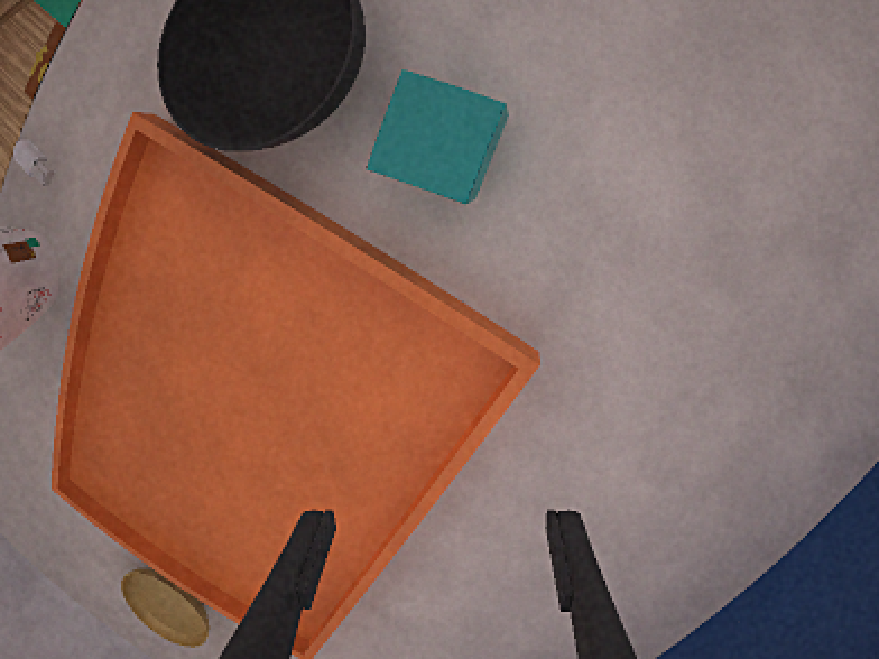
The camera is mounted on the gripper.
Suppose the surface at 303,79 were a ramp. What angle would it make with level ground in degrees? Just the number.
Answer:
0
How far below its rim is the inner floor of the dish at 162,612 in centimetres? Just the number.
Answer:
1.1
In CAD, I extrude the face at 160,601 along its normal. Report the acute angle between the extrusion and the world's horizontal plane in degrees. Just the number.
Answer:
89
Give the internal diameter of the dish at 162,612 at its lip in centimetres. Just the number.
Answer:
9.2
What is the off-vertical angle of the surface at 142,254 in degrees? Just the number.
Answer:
90
